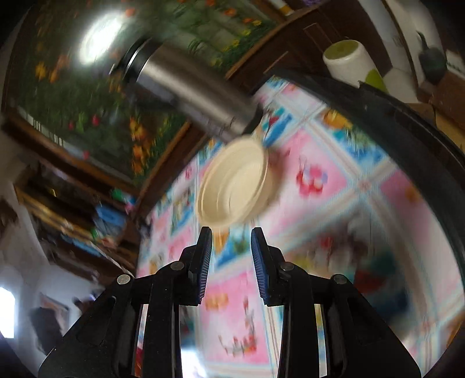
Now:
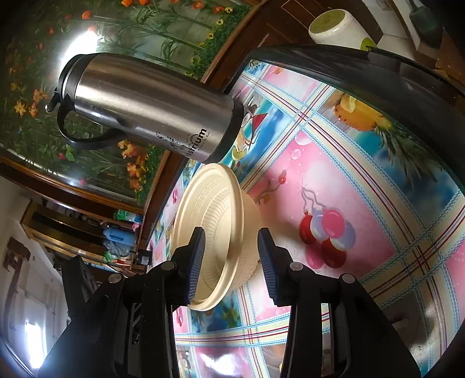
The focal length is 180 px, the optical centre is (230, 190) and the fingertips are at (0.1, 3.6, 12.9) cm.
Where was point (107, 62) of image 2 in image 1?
[172, 52]
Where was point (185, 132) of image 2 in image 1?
[221, 117]
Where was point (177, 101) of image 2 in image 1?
[218, 93]
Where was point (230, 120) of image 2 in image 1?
[254, 116]
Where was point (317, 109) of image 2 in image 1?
[314, 116]
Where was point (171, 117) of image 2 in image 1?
[213, 104]
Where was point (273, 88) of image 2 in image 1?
[287, 100]
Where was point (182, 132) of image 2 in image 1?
[218, 117]
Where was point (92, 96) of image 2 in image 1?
[156, 75]
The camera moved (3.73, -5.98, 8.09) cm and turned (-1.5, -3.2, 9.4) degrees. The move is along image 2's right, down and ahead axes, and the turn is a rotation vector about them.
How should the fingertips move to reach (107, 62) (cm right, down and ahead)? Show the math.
Same point in image 1: (172, 52)
Lens distortion: too large to triangulate
Depth: about 14.8 cm
Right of the camera: about -16.1 cm
Down from the camera: about -16.7 cm
From the fingertips = (right, down, depth) - fingertips = (-16.1, -16.7, 14.8) - (0.1, 3.6, 12.9) = (-16.2, -20.3, 1.9) cm
Between the fingers? no
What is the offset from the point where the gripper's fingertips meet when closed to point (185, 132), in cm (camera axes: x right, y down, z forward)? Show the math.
Same point in image 1: (221, 117)
Lens distortion: small
Without the rotation = (221, 117) rotated by (1.5, 3.2, -9.4) degrees = (219, 113)
Shift in x = 219 - 185 = 34 px
Pixels from centre = 219 - 230 = -11 px
Depth = (focal length * move right - pixels from centre * move ahead) / shift = (180 * 3.73 - (-11) * 8.09) / 34 = (671.4 - (-88.99)) / 34 = 760.39 / 34 = 22.4 cm
Right of the camera: about -6.0 cm
Down from the camera: about -7.7 cm
From the fingertips = (right, down, depth) - fingertips = (-6.0, -7.7, 22.4) - (0.1, 3.6, 12.9) = (-6.1, -11.3, 9.5) cm
Between the fingers? no
